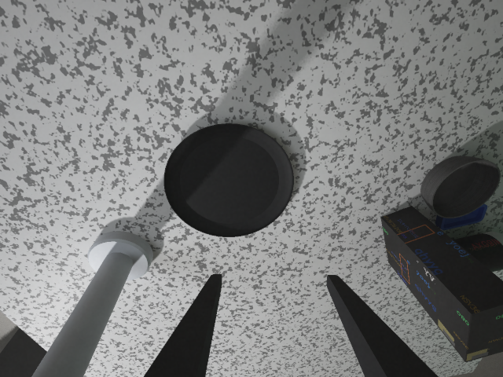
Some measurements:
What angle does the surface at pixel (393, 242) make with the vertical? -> 0 degrees
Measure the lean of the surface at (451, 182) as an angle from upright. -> 90 degrees
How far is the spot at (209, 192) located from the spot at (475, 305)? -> 33.0 centimeters
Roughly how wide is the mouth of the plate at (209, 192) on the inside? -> 17.4 centimeters
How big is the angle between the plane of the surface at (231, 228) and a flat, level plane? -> 21 degrees
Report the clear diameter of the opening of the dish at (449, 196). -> 9.2 centimeters
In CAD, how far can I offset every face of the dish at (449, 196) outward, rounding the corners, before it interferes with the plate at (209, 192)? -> 20.0 centimeters
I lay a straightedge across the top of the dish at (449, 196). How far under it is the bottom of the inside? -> 2.9 centimeters
